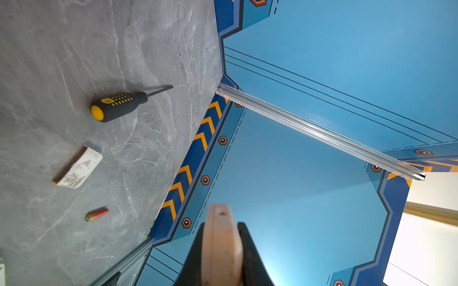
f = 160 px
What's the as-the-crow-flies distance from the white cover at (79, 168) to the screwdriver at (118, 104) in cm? 10.0 centimeters
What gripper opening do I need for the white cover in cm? 3.0 centimeters
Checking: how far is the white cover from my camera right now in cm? 22.4 centimeters
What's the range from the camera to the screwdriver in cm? 22.8 centimeters
